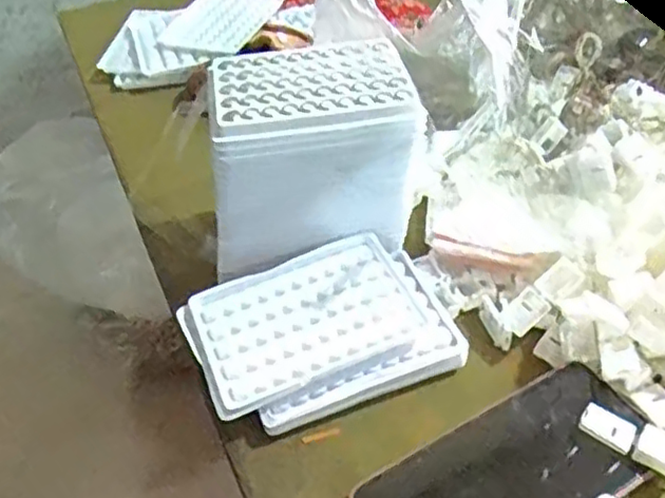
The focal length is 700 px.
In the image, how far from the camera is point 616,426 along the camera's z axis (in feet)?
1.24

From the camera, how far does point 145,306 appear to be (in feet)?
4.18

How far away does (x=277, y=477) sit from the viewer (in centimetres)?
39.0

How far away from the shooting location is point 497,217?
483 mm

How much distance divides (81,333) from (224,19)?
82.4 cm

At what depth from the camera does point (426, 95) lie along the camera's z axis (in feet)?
1.87

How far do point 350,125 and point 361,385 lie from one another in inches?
6.07

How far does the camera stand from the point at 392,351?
1.353 ft

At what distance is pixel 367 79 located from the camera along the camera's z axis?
0.44m

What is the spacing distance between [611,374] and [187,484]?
899 millimetres

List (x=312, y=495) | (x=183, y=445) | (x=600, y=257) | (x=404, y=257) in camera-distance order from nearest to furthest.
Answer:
(x=312, y=495), (x=600, y=257), (x=404, y=257), (x=183, y=445)

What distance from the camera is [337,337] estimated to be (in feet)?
1.38

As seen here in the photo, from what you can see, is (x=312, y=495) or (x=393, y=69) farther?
(x=393, y=69)

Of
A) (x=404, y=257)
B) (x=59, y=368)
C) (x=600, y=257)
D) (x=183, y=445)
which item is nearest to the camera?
(x=600, y=257)

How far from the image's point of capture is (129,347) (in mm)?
1336

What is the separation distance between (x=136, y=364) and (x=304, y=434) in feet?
3.31

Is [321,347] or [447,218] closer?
[321,347]

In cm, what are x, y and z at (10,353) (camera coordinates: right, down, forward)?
(-67.3, 21.9, 145.1)

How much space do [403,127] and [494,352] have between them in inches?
6.05

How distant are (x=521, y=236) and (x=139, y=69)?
47.6cm

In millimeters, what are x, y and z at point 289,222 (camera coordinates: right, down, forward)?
(-28, -18, 460)

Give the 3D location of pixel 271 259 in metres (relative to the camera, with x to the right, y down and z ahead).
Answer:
(-0.041, 0.007, 0.475)
